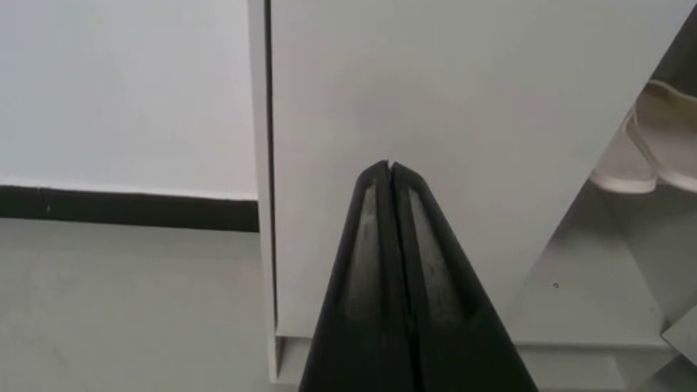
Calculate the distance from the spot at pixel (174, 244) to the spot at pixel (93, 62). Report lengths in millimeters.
Best guess: 321 millimeters.
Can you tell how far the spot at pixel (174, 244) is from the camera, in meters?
0.796 meters from the camera.
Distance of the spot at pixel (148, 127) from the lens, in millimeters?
Roughly 682 millimeters.
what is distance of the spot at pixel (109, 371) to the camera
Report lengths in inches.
Its depth is about 25.4 inches.
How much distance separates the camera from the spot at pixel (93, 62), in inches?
Approximately 24.0 inches.
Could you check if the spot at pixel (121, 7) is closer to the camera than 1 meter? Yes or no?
yes
